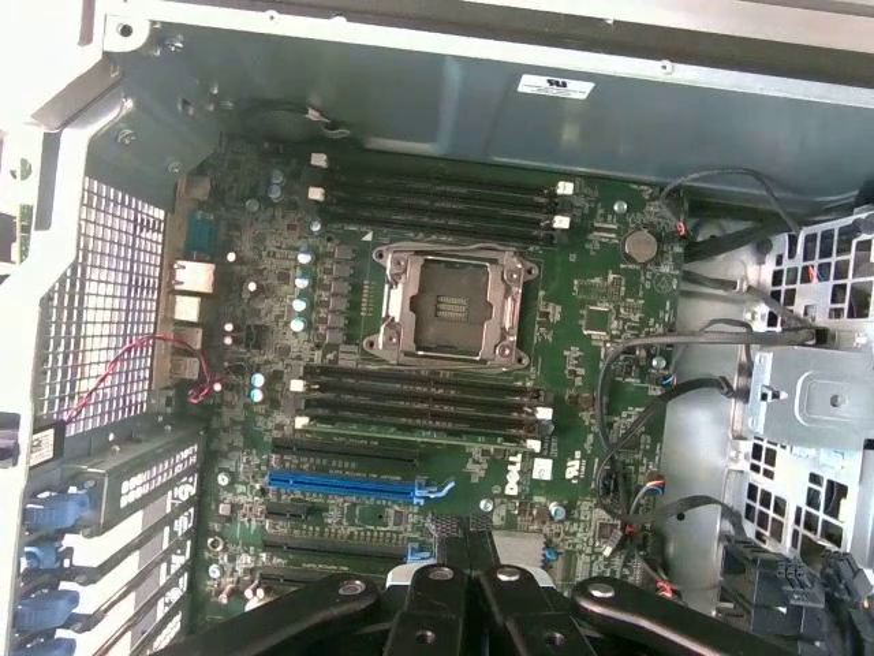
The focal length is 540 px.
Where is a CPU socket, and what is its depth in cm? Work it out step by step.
Position in the image: (454, 297)
Edges: (384, 299), (519, 312)
Size in the image = sqrt((519 - 384)**2 + (312 - 299)**2) = 136 px
True size ~ 8.4 cm
Depth = focal length * true size / size in the image = 540 * 8.4 / 136 = 33.4 cm
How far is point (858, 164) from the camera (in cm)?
27.4
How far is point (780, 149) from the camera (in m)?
0.264
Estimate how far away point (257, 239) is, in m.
0.337
